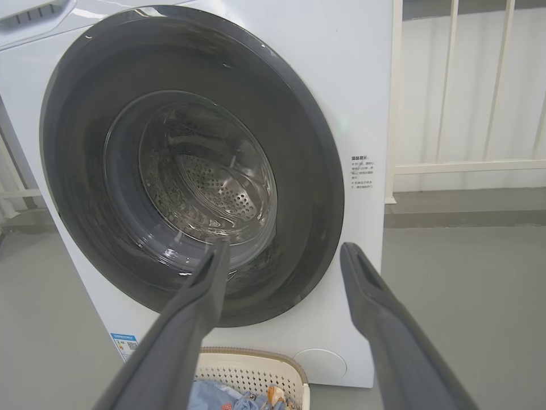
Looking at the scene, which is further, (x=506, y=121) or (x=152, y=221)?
(x=506, y=121)

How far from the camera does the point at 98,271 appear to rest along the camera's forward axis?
0.542 metres

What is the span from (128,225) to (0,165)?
4.611ft

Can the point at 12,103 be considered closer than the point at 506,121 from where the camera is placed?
Yes

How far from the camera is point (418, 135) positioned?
116.3 centimetres

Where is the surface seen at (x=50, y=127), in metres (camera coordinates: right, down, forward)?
(-0.326, -0.114, 0.403)

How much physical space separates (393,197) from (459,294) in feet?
1.846

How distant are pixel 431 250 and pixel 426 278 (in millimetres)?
173

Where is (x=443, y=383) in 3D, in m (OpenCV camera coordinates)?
(0.034, 0.036, 0.054)

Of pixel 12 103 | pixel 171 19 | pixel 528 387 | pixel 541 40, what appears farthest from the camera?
pixel 541 40

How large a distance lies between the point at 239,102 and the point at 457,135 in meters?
1.140

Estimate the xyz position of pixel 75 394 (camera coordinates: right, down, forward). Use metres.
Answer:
(-0.453, 0.436, 0.624)

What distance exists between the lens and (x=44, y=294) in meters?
0.975

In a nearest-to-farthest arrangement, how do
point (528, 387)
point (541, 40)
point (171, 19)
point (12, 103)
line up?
point (171, 19) < point (12, 103) < point (528, 387) < point (541, 40)

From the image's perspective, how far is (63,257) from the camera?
46.65 inches

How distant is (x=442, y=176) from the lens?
126.3 centimetres

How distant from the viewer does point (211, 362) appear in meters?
0.548

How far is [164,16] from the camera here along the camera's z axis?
1.020 feet

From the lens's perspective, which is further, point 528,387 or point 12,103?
point 528,387

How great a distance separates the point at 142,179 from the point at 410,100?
106.0 cm

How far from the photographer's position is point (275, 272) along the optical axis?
430 millimetres

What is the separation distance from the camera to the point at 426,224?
1164mm

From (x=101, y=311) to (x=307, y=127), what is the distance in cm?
58.0
